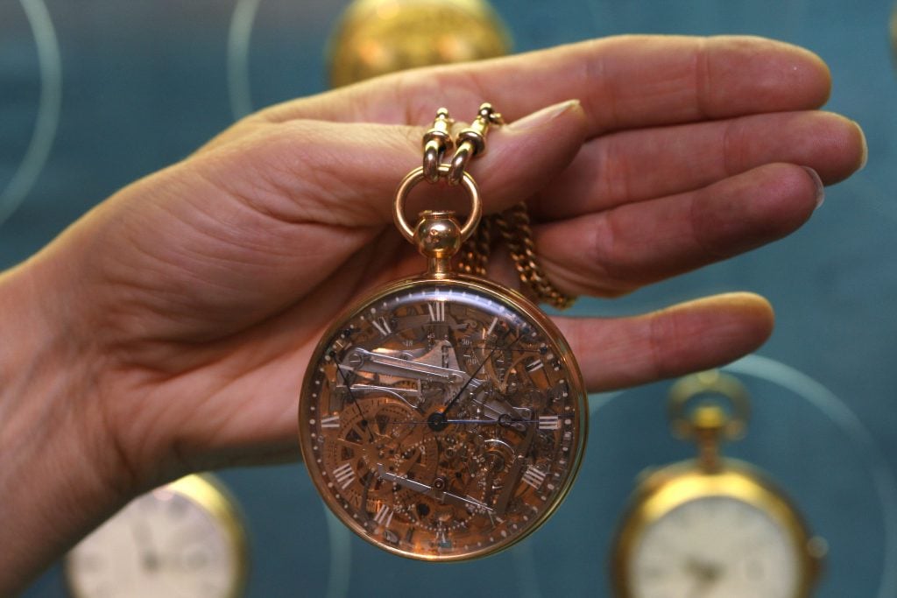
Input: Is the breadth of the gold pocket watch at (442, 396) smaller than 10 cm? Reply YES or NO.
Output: YES
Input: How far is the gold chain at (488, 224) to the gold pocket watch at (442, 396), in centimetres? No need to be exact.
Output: 6 cm
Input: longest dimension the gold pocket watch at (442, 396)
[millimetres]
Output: 95 mm
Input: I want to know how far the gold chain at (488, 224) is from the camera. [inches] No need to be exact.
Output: 15 in
